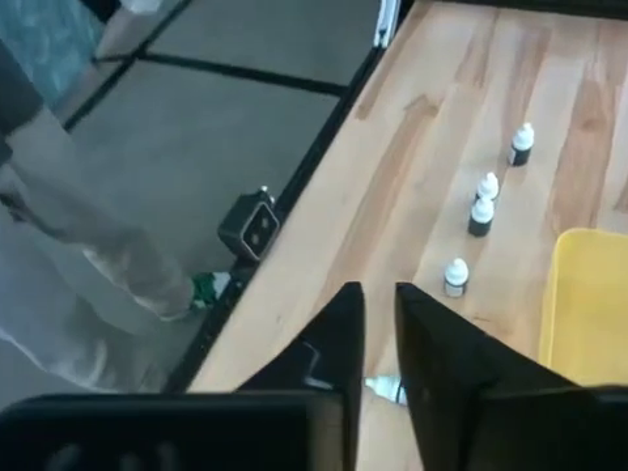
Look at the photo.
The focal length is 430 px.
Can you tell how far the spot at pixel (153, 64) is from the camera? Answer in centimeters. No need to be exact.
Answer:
215
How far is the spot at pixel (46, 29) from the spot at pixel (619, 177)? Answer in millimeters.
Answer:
2424
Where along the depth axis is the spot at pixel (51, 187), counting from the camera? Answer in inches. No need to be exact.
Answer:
33
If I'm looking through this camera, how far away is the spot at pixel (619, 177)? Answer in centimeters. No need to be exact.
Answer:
38
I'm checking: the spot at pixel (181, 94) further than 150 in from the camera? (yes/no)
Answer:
No.
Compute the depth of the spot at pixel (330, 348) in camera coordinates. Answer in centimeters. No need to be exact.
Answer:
7
